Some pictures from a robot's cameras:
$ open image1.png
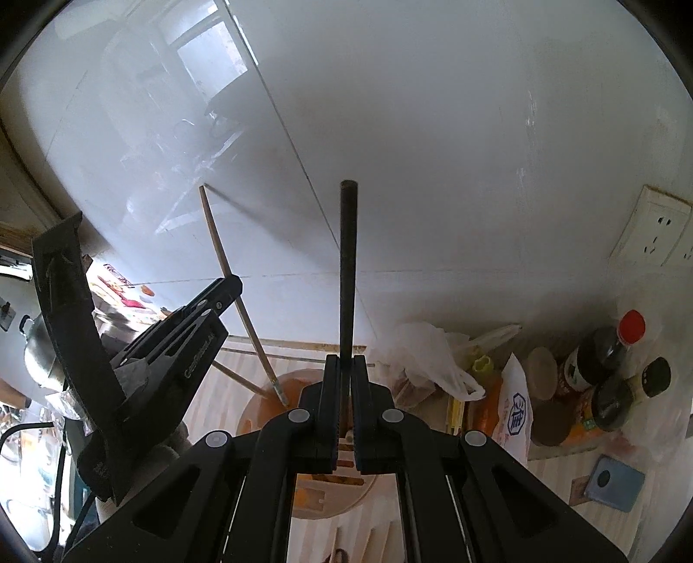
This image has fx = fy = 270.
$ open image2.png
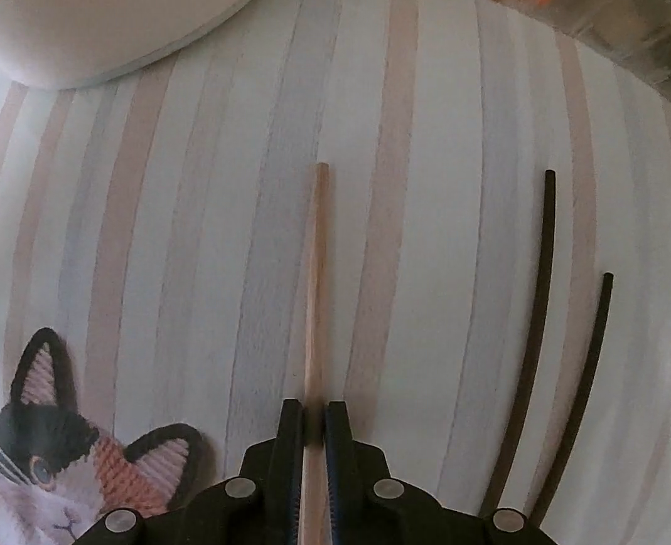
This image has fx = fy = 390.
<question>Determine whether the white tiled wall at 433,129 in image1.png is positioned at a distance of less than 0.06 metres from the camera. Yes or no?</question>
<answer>no</answer>
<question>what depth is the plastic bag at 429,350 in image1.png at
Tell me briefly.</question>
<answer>Depth: 0.237 metres.</answer>
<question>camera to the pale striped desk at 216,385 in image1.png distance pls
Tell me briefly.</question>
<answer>0.485 metres.</answer>
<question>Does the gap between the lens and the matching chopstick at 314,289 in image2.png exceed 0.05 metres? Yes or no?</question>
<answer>yes</answer>
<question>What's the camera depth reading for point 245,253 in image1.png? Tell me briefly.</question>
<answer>0.239 metres or so.</answer>
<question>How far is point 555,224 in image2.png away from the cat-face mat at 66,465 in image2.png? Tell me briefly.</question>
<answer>About 0.213 metres.</answer>
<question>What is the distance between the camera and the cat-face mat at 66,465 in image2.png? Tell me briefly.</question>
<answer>About 0.110 metres.</answer>
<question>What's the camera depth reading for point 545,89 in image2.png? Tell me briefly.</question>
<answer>Somewhere near 0.135 metres.</answer>
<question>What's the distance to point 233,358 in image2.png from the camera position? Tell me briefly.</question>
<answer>About 0.119 metres.</answer>
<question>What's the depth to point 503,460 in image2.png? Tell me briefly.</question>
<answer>Maybe 0.124 metres.</answer>
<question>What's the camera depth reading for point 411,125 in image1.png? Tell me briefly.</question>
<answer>Depth: 0.114 metres.</answer>
